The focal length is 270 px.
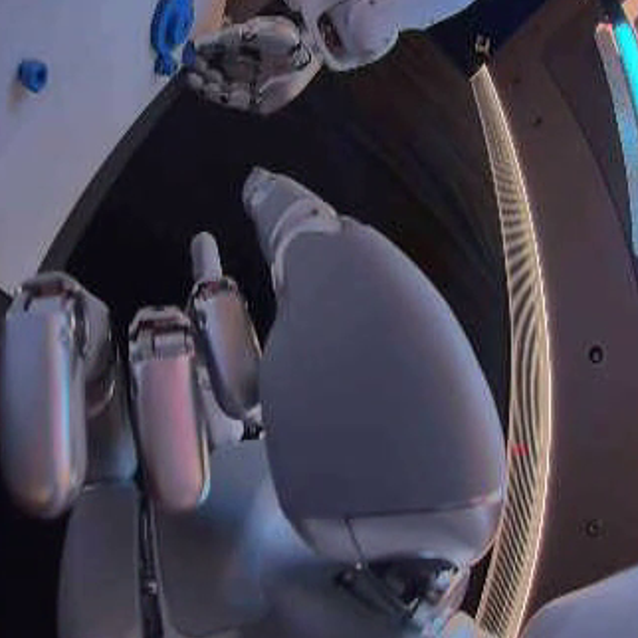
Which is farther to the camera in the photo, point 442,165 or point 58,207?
point 442,165

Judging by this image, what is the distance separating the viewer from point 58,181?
136 millimetres

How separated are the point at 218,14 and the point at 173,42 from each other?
0.497 ft

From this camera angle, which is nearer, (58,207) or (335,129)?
(58,207)

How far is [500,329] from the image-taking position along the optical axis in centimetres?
128.6

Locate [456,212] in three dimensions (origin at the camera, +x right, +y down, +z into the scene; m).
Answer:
(0.716, -0.414, 1.237)

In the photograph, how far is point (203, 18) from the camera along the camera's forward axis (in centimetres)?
22.6

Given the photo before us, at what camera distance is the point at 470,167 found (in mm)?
1443

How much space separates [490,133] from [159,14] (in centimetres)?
240.1

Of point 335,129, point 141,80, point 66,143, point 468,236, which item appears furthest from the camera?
point 468,236

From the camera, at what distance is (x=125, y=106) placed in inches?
7.18

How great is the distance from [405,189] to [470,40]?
84.14 inches

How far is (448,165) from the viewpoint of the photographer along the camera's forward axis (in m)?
1.296

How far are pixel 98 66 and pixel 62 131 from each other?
5.0cm

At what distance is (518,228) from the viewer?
1400mm

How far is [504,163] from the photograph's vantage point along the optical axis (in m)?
1.566

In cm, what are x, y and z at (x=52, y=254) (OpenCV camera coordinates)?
(-25.6, -4.3, 17.2)
